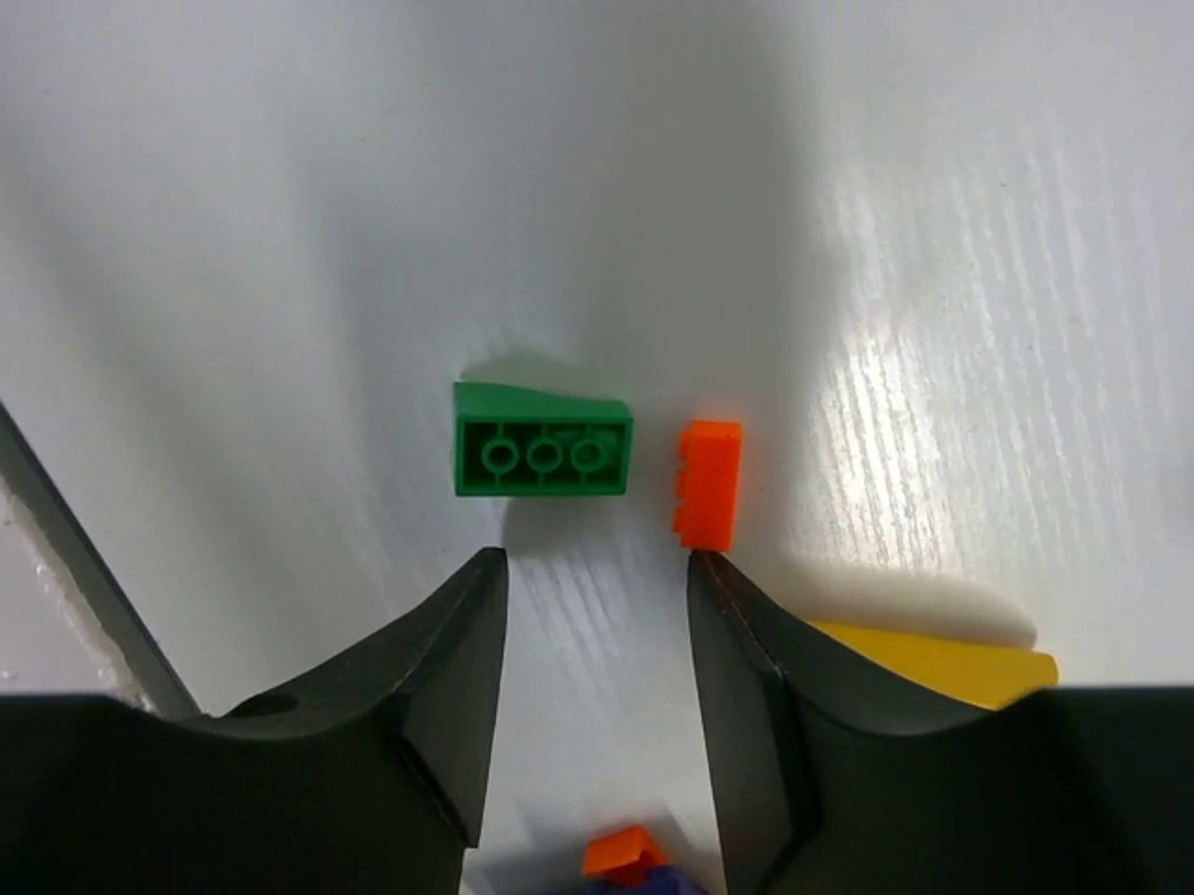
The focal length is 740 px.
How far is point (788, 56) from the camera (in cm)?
11.5
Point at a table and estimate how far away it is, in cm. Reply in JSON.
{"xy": [282, 224], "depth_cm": 13.5}
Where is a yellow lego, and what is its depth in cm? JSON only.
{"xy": [943, 657], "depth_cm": 14.2}
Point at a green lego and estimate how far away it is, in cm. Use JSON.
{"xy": [543, 442], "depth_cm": 13.1}
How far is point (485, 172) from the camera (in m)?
0.127
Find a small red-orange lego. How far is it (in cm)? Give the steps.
Location: (709, 485)
Edge pixels: (675, 483), (739, 487)
Size in the image = sqrt((739 - 675)^2 + (487 - 483)^2) = 64 px
Real size ≈ 1.2 cm
Depth = focal length * real size / size in the image = 740 * 1.2 / 64 = 13.9 cm
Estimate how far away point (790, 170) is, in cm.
12.1
